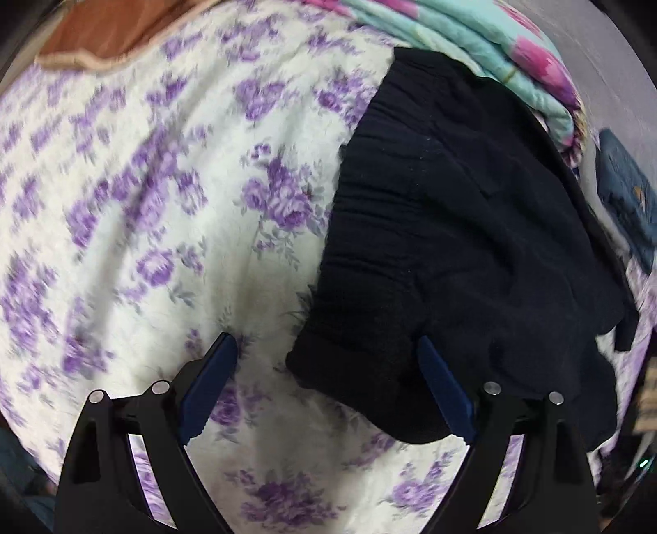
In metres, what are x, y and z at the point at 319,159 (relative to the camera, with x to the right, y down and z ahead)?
(-0.004, -0.063, 0.134)

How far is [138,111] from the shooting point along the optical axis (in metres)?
0.111

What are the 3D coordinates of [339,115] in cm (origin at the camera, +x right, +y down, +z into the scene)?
(0.9, -10.1, 14.2)

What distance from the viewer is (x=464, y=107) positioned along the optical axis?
162 millimetres

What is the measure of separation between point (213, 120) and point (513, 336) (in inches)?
9.31

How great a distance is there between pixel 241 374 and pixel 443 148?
0.595 feet

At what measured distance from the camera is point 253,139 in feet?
0.401

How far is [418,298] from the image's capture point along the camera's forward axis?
13.0 cm

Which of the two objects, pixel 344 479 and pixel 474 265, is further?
pixel 474 265

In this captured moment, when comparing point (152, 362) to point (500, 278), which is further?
point (500, 278)

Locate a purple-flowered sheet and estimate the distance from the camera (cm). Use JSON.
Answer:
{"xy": [164, 197], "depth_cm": 10.5}

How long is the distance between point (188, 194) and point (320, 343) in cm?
9.9

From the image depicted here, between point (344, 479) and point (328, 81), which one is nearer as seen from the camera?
point (344, 479)

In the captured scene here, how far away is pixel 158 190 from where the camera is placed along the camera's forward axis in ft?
0.342

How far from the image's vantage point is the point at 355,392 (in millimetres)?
110

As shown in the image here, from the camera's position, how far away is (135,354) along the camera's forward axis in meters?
0.093

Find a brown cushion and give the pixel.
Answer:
(107, 29)

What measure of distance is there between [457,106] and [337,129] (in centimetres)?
11.9

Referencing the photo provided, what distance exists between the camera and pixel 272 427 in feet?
0.337
